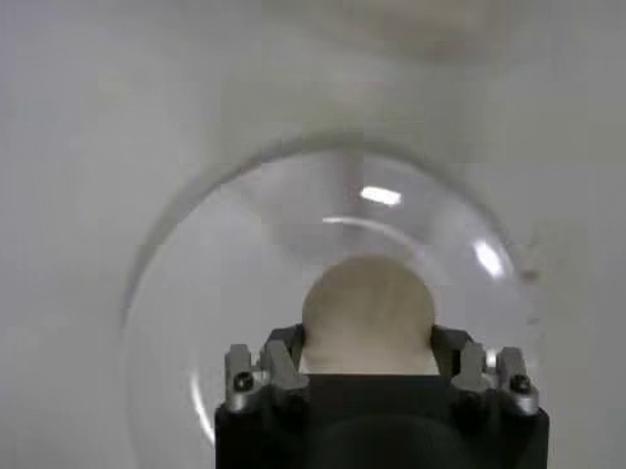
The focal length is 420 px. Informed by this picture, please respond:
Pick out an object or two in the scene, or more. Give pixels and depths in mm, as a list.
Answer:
- plate [179, 331]: 311 mm

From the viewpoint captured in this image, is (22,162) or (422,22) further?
(422,22)

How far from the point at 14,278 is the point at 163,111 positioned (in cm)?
16.1

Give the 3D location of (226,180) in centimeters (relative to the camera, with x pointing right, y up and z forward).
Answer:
(-6.6, 4.2, 33.2)

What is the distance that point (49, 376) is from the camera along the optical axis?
31.5 cm

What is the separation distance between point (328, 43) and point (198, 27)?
0.10 m

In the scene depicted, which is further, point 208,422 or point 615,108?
point 615,108

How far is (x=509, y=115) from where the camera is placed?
14.12 inches

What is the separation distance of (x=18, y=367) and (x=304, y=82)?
299 millimetres

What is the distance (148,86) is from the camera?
328mm

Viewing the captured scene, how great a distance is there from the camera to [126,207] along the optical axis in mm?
324

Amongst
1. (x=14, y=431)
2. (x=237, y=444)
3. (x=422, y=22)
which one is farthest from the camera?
(x=422, y=22)

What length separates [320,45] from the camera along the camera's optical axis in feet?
1.12

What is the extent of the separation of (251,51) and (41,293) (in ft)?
0.79

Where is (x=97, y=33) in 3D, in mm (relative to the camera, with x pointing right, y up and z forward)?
(-161, 151, 326)

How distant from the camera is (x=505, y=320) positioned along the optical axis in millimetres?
340

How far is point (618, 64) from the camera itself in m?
0.37

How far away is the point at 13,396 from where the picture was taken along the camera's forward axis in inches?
12.30
